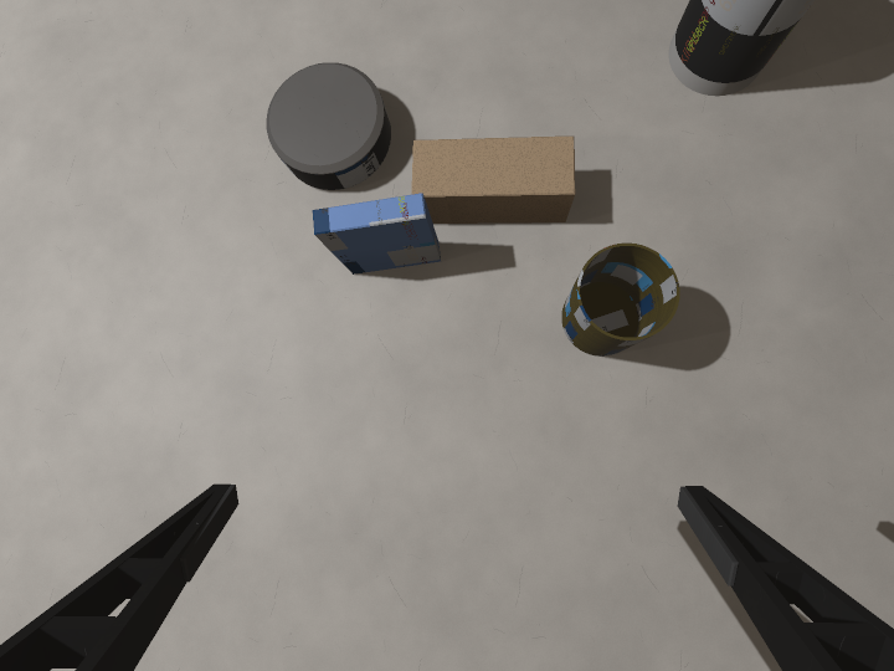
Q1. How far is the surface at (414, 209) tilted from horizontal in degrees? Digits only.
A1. 0

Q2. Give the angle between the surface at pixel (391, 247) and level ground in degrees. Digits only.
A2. 90

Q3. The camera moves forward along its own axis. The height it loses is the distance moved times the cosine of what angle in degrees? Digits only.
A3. 11

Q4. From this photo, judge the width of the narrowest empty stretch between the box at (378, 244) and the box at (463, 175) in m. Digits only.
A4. 0.013

